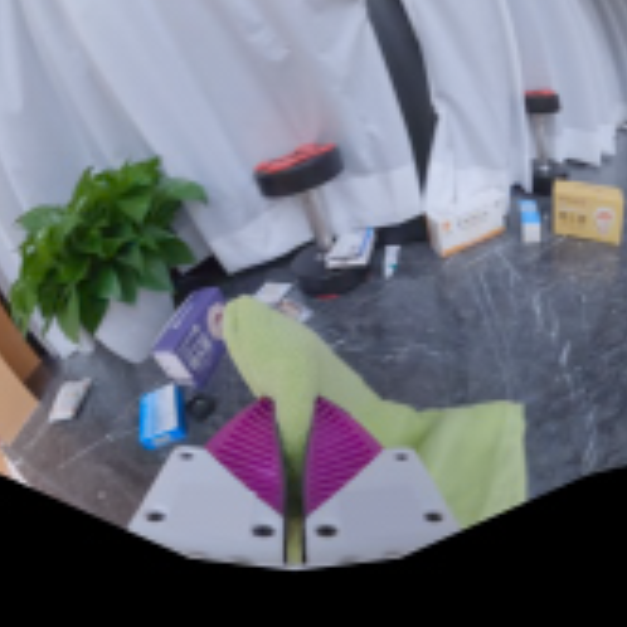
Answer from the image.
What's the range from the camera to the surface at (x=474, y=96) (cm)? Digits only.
47.8
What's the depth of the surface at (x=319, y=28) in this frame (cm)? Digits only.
37.7
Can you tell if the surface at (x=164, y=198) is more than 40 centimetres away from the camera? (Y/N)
Y
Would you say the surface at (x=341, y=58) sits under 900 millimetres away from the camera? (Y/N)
Y
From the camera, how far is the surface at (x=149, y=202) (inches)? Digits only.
19.2
